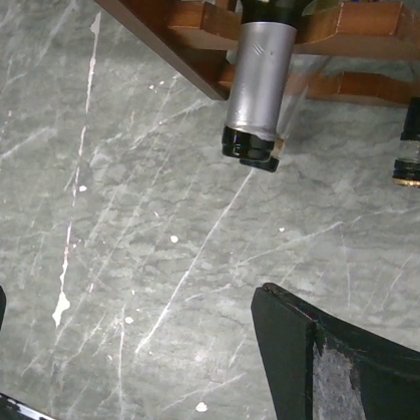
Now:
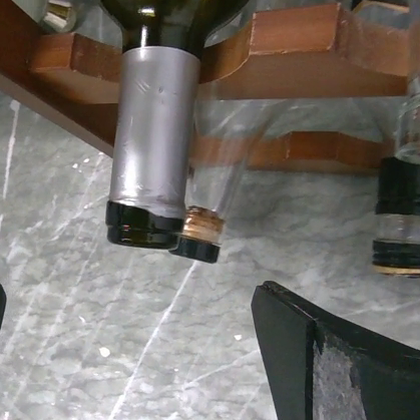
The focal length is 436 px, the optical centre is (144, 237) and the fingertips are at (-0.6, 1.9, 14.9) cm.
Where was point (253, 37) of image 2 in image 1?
[339, 20]
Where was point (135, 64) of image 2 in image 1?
[253, 33]
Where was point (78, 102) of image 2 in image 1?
[189, 47]
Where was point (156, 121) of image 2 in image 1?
[265, 75]
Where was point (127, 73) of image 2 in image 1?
[247, 39]
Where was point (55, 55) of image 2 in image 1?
[189, 17]
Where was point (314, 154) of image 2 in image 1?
[359, 91]
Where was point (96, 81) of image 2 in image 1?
[213, 37]
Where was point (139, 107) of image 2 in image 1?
[253, 64]
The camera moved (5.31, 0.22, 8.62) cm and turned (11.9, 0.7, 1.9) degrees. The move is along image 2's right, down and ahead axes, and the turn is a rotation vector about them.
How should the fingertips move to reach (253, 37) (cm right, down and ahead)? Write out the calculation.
In image 1: (339, 20)
Lens distortion: small
With the camera's turn undone = (339, 20) rotated by (-11.9, -0.7, -1.9) degrees = (313, 119)
Shift in y = 119 - 37 = 82 px
Pixels from centre = 119 - 237 = -118 px
Depth = (focal length · move down - pixels from centre · move ahead) / shift = (436 · 0.22 - (-118) · 8.62) / 82 = (95.92 - (-1017.16)) / 82 = 1113.08 / 82 = 13.6 cm
Right of the camera = (x - centre x) · depth / focal length = (253 - 144) · 13.6 / 436 = 3.4 cm
Down from the camera = (y - centre y) · depth / focal length = (37 - 237) · 13.6 / 436 = -6.2 cm
From the fingertips = (right, down, depth) - fingertips = (3.4, -6.2, 13.6) - (-0.6, 1.9, 14.9) = (4.0, -8.1, -1.3) cm
Is that point where the fingertips would close? no
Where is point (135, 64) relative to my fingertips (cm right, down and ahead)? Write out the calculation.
In image 1: (253, 33)
Lens distortion: small
With the camera's turn undone = (253, 33) rotated by (-11.9, -0.7, -1.9) degrees = (235, 132)
Shift in x = 235 - 135 = 100 px
Pixels from centre = 235 - 144 = 91 px
Depth = (focal length · move right - pixels from centre · move ahead) / shift = (436 · 5.31 - 91 · 8.62) / 100 = (2315.16 - 784.42) / 100 = 1530.74 / 100 = 15.3 cm
Right of the camera = (x - centre x) · depth / focal length = (135 - 144) · 15.3 / 436 = -0.3 cm
Down from the camera = (y - centre y) · depth / focal length = (64 - 237) · 15.3 / 436 = -6.1 cm
From the fingertips = (right, down, depth) - fingertips = (-0.3, -6.1, 15.3) - (-0.6, 1.9, 14.9) = (0.3, -8.0, 0.4) cm
Is that point where the fingertips would close? no
